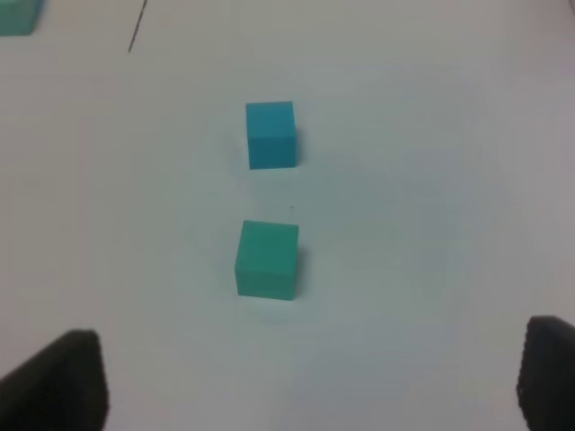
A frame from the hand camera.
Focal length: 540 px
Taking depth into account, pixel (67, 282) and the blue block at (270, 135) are 7 inches apart.
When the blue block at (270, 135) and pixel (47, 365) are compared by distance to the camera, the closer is pixel (47, 365).
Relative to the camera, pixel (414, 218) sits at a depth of 17 inches.
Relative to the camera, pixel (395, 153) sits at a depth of 19 inches.
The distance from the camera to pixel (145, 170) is 18 inches.
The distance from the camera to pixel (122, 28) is 24 inches.
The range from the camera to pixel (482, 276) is 16 inches.
